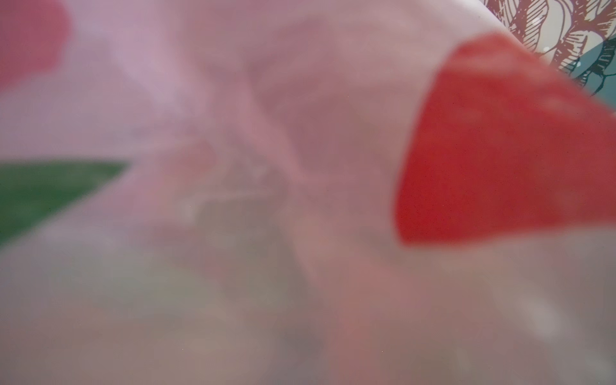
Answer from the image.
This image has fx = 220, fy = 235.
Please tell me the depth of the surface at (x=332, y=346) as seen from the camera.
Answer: 68 mm
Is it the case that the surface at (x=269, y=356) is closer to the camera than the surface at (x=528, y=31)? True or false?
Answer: true
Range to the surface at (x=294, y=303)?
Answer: 129 mm
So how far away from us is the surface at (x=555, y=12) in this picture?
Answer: 278 mm
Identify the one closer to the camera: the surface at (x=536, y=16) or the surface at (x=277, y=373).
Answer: the surface at (x=277, y=373)
